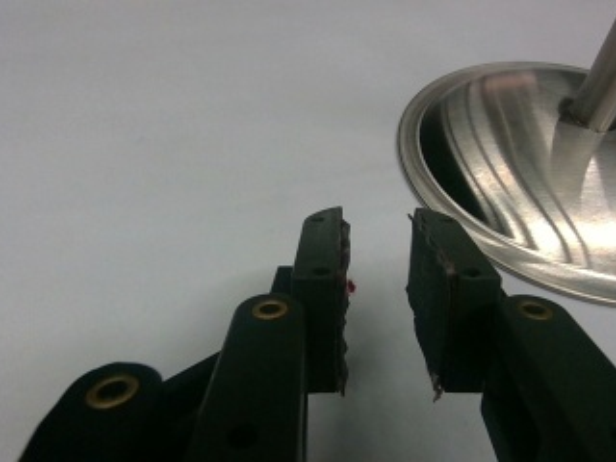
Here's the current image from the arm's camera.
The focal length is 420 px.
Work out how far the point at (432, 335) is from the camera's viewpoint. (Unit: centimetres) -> 8.0
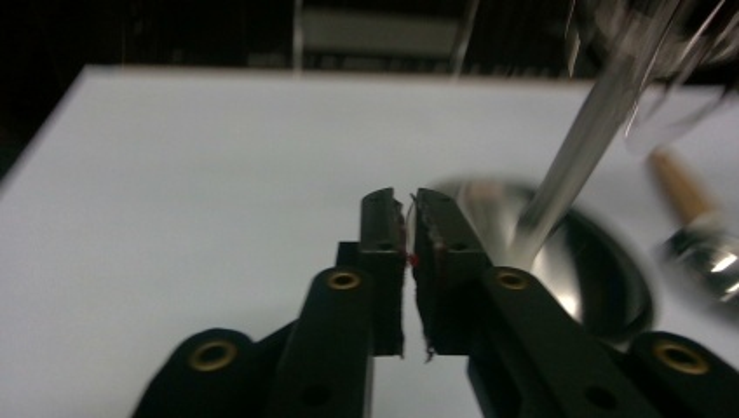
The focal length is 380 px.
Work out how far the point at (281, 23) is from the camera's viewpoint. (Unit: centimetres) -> 171.3
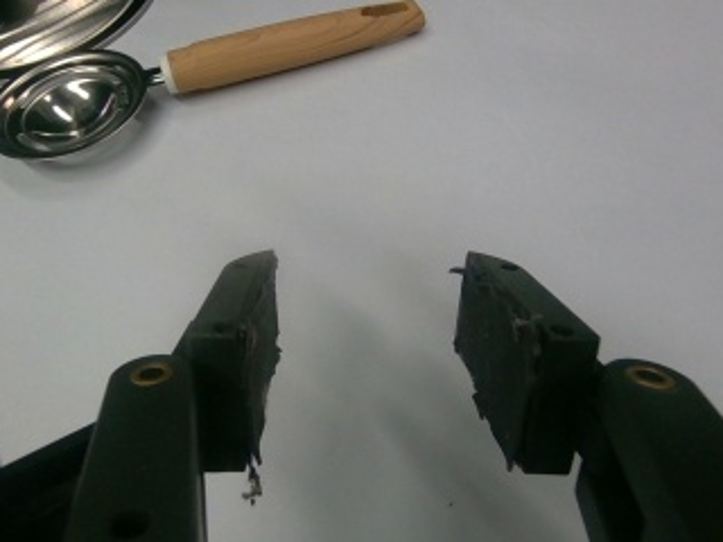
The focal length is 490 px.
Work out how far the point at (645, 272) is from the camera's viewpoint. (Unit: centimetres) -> 17.4
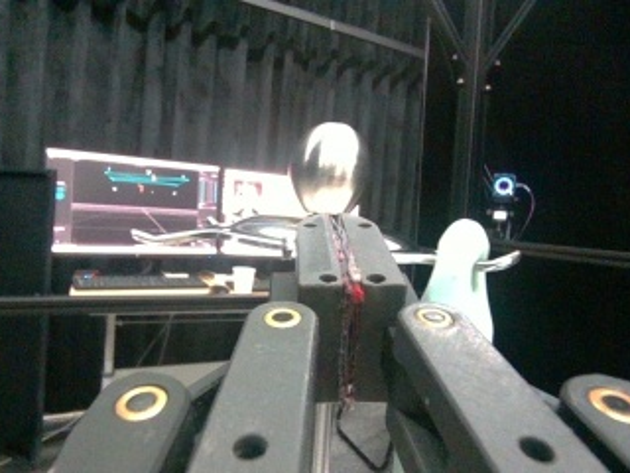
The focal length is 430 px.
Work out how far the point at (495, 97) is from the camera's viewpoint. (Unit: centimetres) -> 151.3
